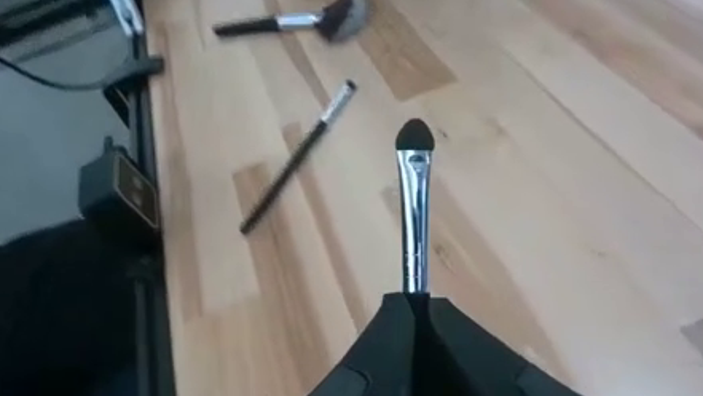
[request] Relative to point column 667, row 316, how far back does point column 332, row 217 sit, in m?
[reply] Roughly 0.095 m.
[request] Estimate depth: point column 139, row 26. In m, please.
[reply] Roughly 0.587 m.
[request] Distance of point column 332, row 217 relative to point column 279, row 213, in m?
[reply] Roughly 0.037 m.
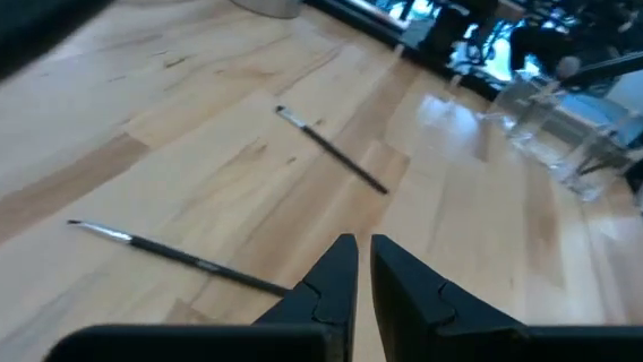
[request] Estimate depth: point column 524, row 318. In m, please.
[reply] Roughly 0.281 m.
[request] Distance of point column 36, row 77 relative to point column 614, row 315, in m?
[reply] Roughly 0.533 m.
